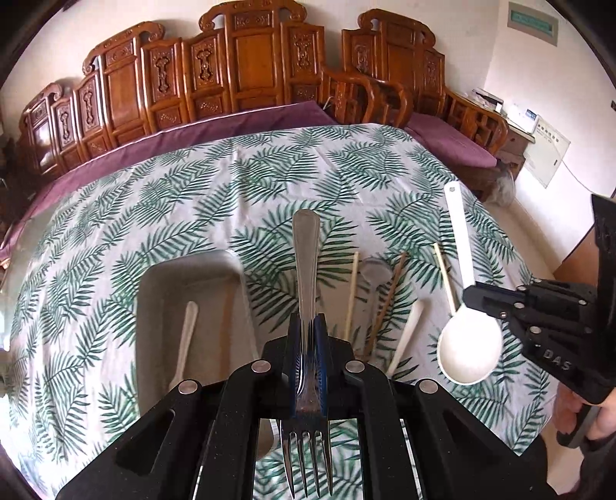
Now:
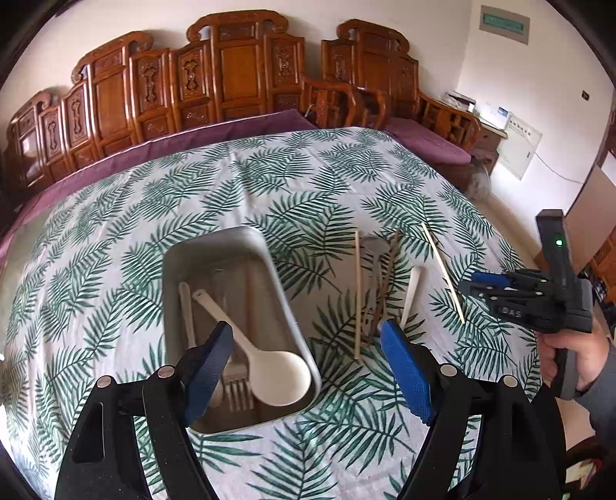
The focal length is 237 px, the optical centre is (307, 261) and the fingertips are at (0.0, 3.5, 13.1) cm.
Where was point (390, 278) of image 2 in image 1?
[386, 313]
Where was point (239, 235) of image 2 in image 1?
[215, 259]
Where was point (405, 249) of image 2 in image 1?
[410, 276]
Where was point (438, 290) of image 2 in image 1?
[441, 329]
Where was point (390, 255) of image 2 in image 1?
[392, 284]
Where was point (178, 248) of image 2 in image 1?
[154, 271]
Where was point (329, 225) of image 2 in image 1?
[326, 243]
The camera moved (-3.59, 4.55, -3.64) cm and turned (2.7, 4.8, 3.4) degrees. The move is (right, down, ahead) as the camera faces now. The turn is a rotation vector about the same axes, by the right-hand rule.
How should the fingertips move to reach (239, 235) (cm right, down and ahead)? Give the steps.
Match in image 1: (215, 259)
Lens distortion: small
Corrected for the turn = (215, 259) rotated by (-2.7, -4.8, -3.4) degrees = (192, 277)
Disparity in x = 192 − 239 = -47 px
Pixels from centre = 192 − 307 = -115 px
Depth = (focal length × move right − pixels from centre × move ahead) / disparity = (237 × (-3.59) − (-115) × (-3.64)) / (-47) = (-850.83 − 418.6) / (-47) = -1269.43 / (-47) = 27.0 cm
Right of the camera ≈ -8.0 cm
Down from the camera ≈ -3.1 cm
From the fingertips = (right, down, depth) − fingertips = (-8.0, -3.1, 27.0) − (0.0, 3.5, 13.1) = (-8.0, -6.6, 13.9) cm
If I closed now, would that point be between the fingertips? no
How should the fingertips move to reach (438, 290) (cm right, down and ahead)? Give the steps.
Match in image 1: (441, 329)
Lens distortion: too large to triangulate
Estimated depth ≈ 29.4 cm
Right of the camera ≈ 18.3 cm
Down from the camera ≈ 4.0 cm
From the fingertips = (right, down, depth) − fingertips = (18.3, 4.0, 29.4) − (0.0, 3.5, 13.1) = (18.3, 0.5, 16.3) cm
If I closed now, would that point be between the fingertips? no
